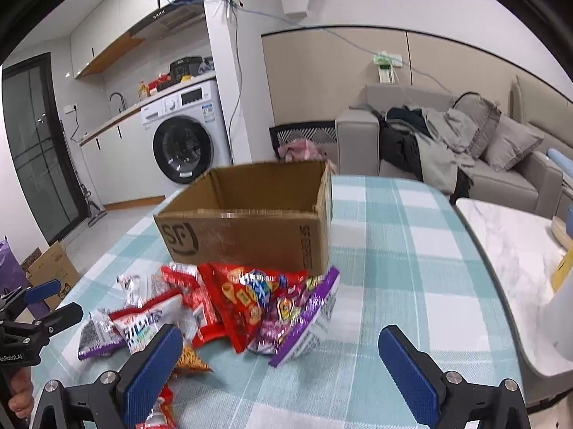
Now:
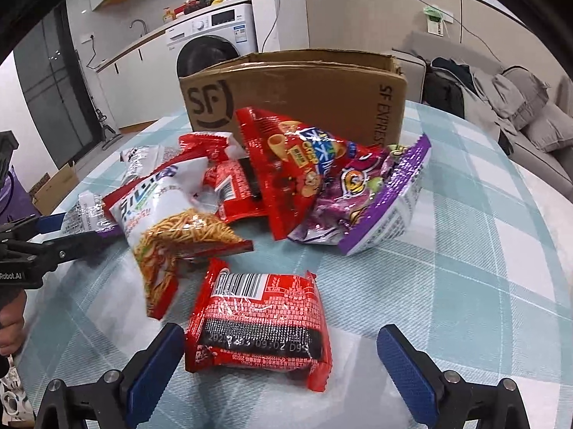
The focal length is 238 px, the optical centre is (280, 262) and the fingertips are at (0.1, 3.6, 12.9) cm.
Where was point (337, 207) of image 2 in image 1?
[270, 334]
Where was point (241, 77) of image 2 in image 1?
[199, 223]
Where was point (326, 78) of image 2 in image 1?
[260, 224]
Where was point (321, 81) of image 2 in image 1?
[257, 226]
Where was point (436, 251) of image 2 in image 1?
[359, 343]
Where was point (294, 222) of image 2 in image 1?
[247, 340]
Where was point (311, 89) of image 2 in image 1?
[250, 234]
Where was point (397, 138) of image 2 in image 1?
[321, 261]
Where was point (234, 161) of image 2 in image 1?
[204, 290]
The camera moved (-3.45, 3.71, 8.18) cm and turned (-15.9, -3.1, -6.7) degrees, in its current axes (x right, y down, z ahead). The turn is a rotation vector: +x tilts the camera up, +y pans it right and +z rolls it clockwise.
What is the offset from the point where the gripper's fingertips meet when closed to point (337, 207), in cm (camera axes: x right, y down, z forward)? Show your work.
In image 1: (270, 334)
Lens distortion: small
Without the rotation = (270, 334) rotated by (15.9, 3.1, 6.7) degrees = (279, 265)
Shift in x = 279 - 337 = -58 px
Pixels from centre = 279 - 280 = -1 px
Depth = (focal length * move right - pixels from centre * move ahead) / shift = (238 * (-3.45) - (-1) * 8.18) / (-58) = (-821.1 - (-8.18)) / (-58) = -812.92 / (-58) = 14.0 cm
Right of the camera ≈ 3.5 cm
Down from the camera ≈ -3.3 cm
Offset = (right, down, depth) - fingertips = (3.5, -3.3, 14.0) - (0.1, 3.6, 12.9) = (3.4, -6.9, 1.1) cm
Between the fingers? no
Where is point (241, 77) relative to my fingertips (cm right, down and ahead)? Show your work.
In image 1: (199, 223)
Lens distortion: too large to triangulate
Depth ≈ 16.2 cm
Right of the camera ≈ -3.5 cm
Down from the camera ≈ -16.5 cm
Offset = (right, down, depth) - fingertips = (-3.5, -16.5, 16.2) - (0.1, 3.6, 12.9) = (-3.6, -20.1, 3.3) cm
Between the fingers? no
